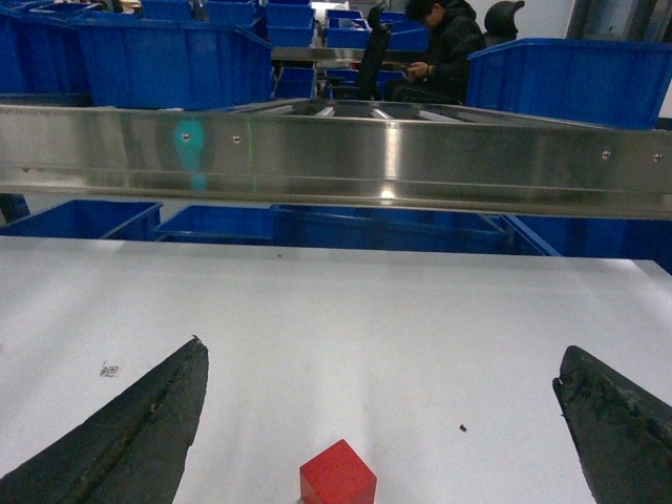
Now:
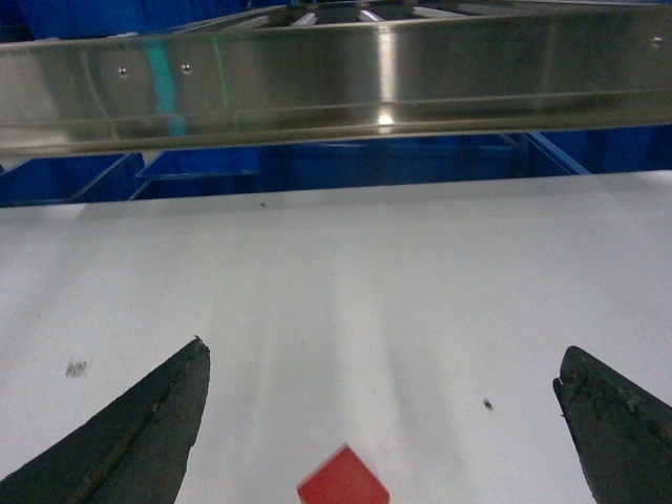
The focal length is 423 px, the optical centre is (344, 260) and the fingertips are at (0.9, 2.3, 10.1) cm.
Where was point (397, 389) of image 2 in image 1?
[385, 409]
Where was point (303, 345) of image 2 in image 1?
[309, 369]
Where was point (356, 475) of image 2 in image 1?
[350, 457]
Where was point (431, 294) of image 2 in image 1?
[419, 338]
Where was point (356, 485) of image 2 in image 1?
[350, 469]
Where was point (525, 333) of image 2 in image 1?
[500, 376]
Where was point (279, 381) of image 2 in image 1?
[286, 395]
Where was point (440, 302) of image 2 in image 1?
[427, 345]
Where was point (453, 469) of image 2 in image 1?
[429, 475]
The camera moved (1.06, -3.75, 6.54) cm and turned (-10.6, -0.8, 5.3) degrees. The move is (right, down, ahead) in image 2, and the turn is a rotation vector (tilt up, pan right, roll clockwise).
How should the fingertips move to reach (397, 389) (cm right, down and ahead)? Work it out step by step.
In image 1: (385, 409)
Lens distortion: small
With the camera's turn undone = (385, 409) rotated by (10.6, 0.8, -5.3) degrees = (398, 321)
Disparity in y = 321 - 389 = -68 px
Pixels from centre = 321 - 260 = 61 px
Depth = (focal length * move down - pixels from centre * move ahead) / disparity = (423 * (-3.75) - 61 * 6.54) / (-68) = (-1586.25 - 398.94) / (-68) = -1985.19 / (-68) = 29.2 cm
Right of the camera = (x - centre x) * depth / focal length = (397 - 344) * 29.2 / 423 = 3.7 cm
Down from the camera = (y - centre y) * depth / focal length = (389 - 260) * 29.2 / 423 = 8.9 cm
Offset = (right, down, depth) - fingertips = (3.7, 8.9, 29.2) - (0.9, 2.3, 10.1) = (2.8, 6.6, 19.1) cm
Is that point where the fingertips would close? no
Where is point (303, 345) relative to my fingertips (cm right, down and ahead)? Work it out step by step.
In image 1: (309, 369)
Lens distortion: small
With the camera's turn undone = (309, 369) rotated by (10.6, 0.8, -5.3) degrees = (322, 291)
Disparity in y = 291 - 345 = -54 px
Pixels from centre = 291 - 260 = 31 px
Depth = (focal length * move down - pixels from centre * move ahead) / disparity = (423 * (-3.75) - 31 * 6.54) / (-54) = (-1586.25 - 202.74) / (-54) = -1788.99 / (-54) = 33.1 cm
Right of the camera = (x - centre x) * depth / focal length = (303 - 344) * 33.1 / 423 = -3.2 cm
Down from the camera = (y - centre y) * depth / focal length = (345 - 260) * 33.1 / 423 = 6.7 cm
Offset = (right, down, depth) - fingertips = (-3.2, 6.7, 33.1) - (0.9, 2.3, 10.1) = (-4.1, 4.4, 23.0) cm
Is that point where the fingertips would close? no
